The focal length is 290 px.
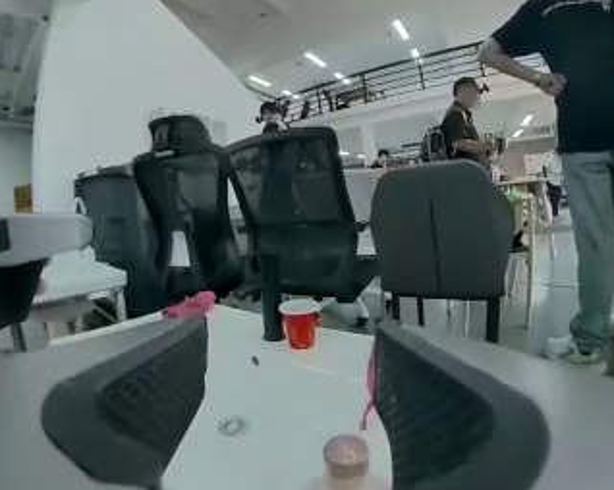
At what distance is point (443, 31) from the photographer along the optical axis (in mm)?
4923

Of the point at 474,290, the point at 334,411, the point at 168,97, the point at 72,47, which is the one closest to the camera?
the point at 334,411

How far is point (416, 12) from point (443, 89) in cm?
191.0

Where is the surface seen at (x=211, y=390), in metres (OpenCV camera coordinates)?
(-0.149, 0.241, 0.455)

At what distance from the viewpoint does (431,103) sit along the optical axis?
17.760 ft

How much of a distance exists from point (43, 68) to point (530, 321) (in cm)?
338.5

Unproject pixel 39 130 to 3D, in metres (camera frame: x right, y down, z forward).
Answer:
(-1.769, -0.653, 1.373)

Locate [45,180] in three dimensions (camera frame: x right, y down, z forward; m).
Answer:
(-1.672, -0.321, 1.433)

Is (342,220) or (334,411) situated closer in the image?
(334,411)

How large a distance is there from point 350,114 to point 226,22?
407.7 cm

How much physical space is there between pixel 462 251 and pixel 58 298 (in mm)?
1376

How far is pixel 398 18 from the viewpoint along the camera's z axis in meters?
5.065

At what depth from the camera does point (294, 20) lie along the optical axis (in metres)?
5.845

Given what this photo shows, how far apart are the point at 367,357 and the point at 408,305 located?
144.7 cm

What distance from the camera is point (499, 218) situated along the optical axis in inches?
28.69

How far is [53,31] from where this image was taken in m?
1.252

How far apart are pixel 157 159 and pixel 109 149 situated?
1335mm

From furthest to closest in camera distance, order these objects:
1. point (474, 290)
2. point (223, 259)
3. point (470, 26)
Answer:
1. point (470, 26)
2. point (223, 259)
3. point (474, 290)

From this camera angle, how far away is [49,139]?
142.1 centimetres

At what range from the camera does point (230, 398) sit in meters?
0.437

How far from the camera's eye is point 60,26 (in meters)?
1.286

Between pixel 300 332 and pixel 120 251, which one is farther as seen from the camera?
pixel 120 251

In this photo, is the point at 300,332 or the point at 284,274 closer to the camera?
the point at 300,332
